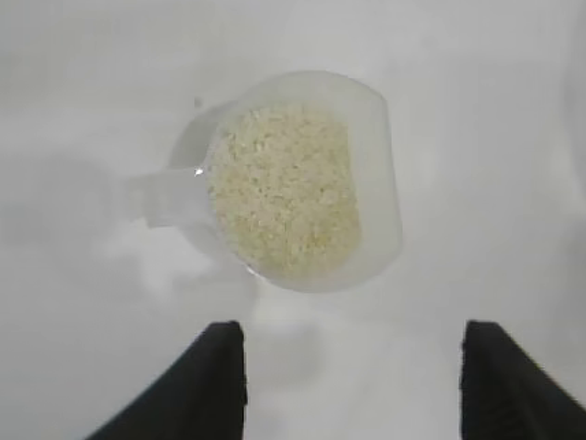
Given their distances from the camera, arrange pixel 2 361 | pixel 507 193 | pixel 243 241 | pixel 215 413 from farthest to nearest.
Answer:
pixel 507 193 → pixel 2 361 → pixel 243 241 → pixel 215 413

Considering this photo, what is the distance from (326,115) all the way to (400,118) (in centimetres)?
6.4

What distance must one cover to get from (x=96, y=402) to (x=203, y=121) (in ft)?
0.38

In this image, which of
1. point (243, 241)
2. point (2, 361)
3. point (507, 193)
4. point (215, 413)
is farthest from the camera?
point (507, 193)

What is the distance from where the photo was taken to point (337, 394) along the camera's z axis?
29.2 centimetres

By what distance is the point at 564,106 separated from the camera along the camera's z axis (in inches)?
12.72

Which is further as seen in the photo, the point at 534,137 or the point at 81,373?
the point at 534,137

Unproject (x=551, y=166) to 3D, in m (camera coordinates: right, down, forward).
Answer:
(0.120, -0.025, 0.319)

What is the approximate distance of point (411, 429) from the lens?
0.977 feet

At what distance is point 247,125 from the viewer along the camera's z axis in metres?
0.24

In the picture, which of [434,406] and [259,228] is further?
[434,406]

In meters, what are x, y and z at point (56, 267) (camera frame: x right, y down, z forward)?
(-0.088, 0.018, 0.275)

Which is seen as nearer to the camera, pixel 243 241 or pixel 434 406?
pixel 243 241

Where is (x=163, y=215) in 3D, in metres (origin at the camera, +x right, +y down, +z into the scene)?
(-0.050, -0.002, 0.284)

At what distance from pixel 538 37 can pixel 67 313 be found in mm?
237

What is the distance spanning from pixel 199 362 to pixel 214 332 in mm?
12

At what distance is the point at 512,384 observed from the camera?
9.6 centimetres

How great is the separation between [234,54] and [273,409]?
0.14 metres

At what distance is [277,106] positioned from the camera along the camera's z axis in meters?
0.24

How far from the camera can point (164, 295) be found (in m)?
0.28

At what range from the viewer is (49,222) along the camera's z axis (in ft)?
0.90

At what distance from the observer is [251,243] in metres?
0.23

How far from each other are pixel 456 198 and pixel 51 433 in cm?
18.7
